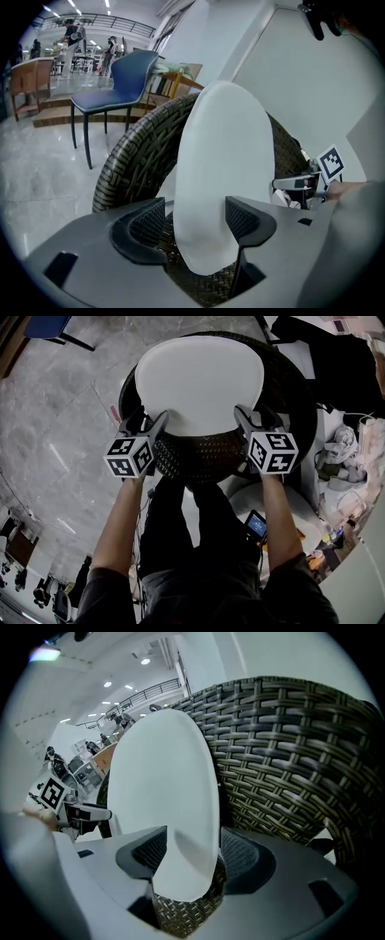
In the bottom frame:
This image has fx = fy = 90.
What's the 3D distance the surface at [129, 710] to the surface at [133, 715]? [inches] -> roughly 16.7 inches
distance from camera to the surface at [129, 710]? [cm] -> 406.8 centimeters.
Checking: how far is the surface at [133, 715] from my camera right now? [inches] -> I'd say 169.3 inches.
